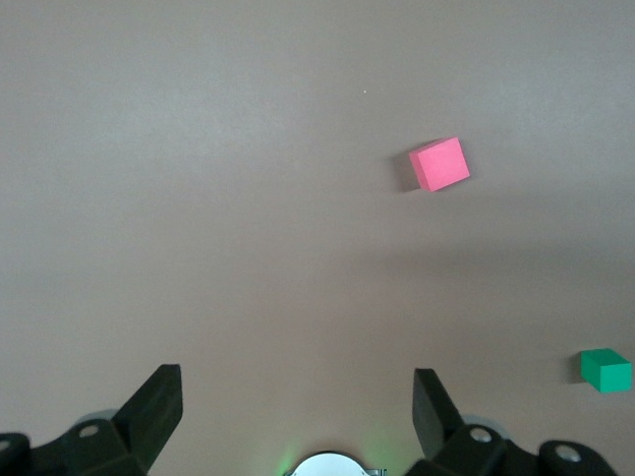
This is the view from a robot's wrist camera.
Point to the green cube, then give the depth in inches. (604, 371), 25 inches
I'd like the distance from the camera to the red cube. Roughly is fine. 22 inches
